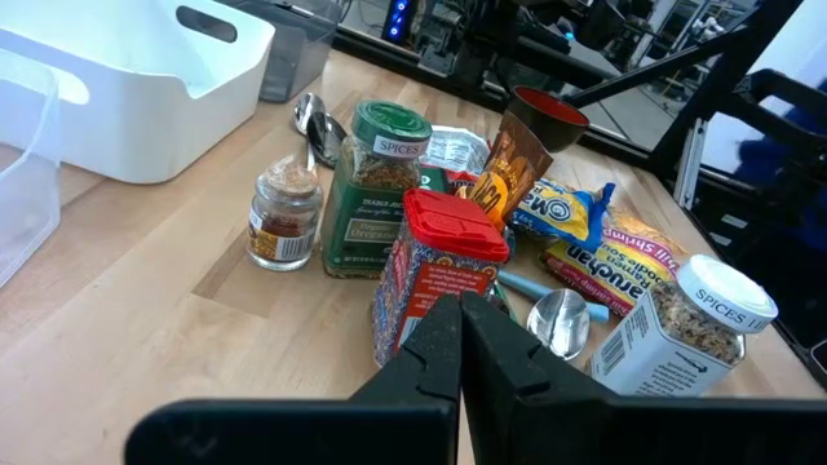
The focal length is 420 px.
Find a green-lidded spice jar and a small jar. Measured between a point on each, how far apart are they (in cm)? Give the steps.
Green-lidded spice jar: pixel (377, 167), depth ≈ 22.1 cm
Small jar: pixel (286, 208), depth ≈ 23.3 cm
Difference across the image ≈ 5.6 cm
Depth difference = 23.3 - 22.1 = 1.2 cm
Total distance = √(difference across the image² + depth difference²) = √(5.6² + 1.2²) = 5.7 cm
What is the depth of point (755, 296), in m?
0.204
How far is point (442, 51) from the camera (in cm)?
75.0
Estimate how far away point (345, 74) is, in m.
0.591
